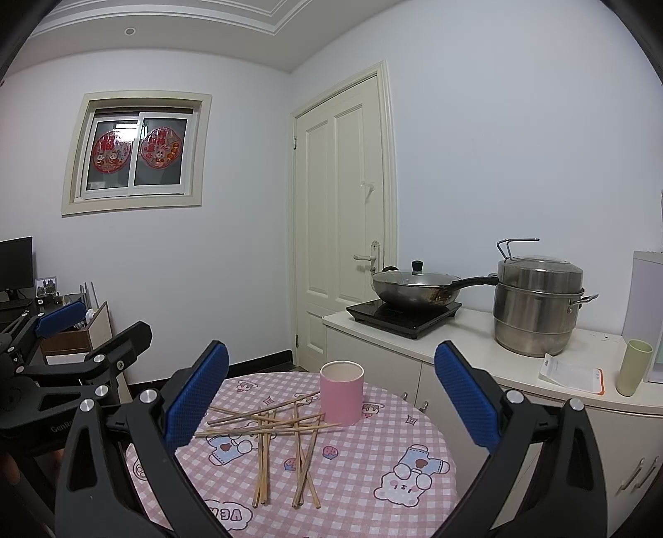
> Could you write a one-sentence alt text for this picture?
Two gripper arms with blue pads reach toward a checked tablecloth strewn with wooden sticks beside a pink cup, with cookware on a counter nearby.
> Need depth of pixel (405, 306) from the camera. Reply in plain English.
About 30.4 inches from the camera.
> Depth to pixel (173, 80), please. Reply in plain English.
47.4 inches or so.
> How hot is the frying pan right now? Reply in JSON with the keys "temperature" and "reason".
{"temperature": null, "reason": "A photo can't show how hot the pan is."}
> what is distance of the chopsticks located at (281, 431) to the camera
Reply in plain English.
Approximately 15.2 inches.
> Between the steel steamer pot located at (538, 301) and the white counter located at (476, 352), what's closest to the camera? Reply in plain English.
It looks like the steel steamer pot is nearer.
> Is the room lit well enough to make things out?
Yes, it's evenly and fairly brightly lit.
